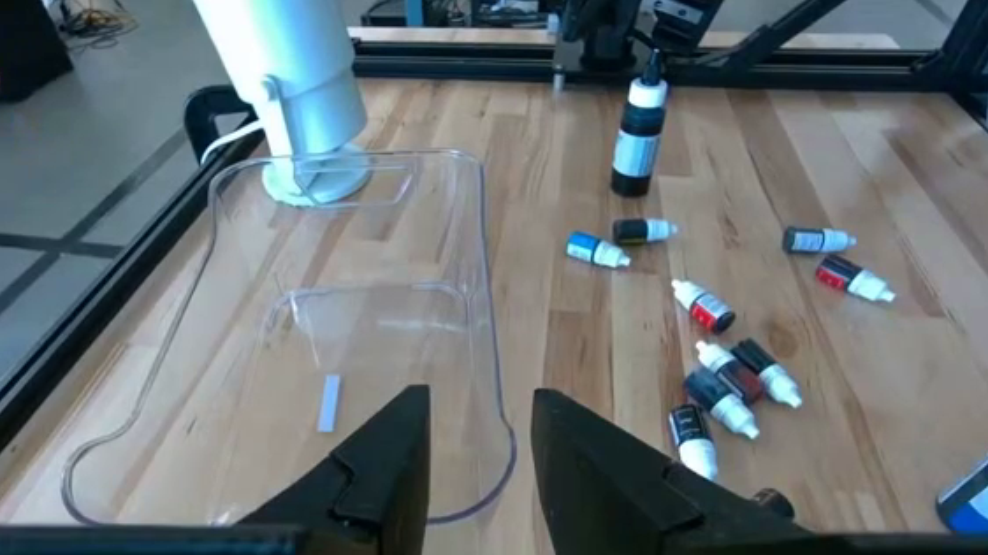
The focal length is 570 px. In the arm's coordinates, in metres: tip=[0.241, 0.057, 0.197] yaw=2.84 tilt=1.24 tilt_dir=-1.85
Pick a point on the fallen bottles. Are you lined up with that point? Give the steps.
Fallen bottles: at (718, 376)
Where the gripper would land if lowered straight down: below the picture
Gap right in the picture ≈ 0.144 m
Gap up in the picture ≈ 0.168 m
Picture right, in the arm's axes = (cos(yaw), sin(yaw)) = (cos(2.84), sin(2.84)) = (-0.955, 0.297)
Picture up, in the arm's axes = (-sin(yaw), cos(yaw)) = (-0.297, -0.955)
Move = gap right × picture right + gap up × picture up = 0.144 × (-0.955, 0.297) + 0.168 × (-0.297, -0.955) = (-0.187, -0.118) m
Target = tip + move = (0.241, 0.057) + (-0.187, -0.118) = (0.054, -0.061) m
Length of the move = √((-0.187)² + (-0.118)²) = 0.221 m
Lined up (within 0.02 m)? 0.221 ≥ 0.02, so no
